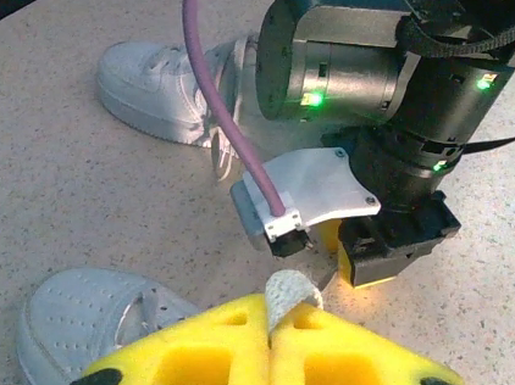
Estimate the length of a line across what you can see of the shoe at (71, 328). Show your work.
Physical span: about 8.9 cm
Endpoints: (19, 363), (147, 278)
Span in the image = sqrt((147 - 19)^2 + (363 - 278)^2) = 154 px
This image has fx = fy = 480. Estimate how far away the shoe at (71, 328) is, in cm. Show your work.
Distance from the camera = focal length * physical span / span in the image = 480 * 8.9 / 154 = 27.7 cm
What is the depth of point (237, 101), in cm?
37.7
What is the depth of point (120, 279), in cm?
28.8
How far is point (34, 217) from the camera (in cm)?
38.5
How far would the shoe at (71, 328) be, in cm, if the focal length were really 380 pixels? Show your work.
Distance from the camera = focal length * physical span / span in the image = 380 * 8.9 / 154 = 22.0 cm
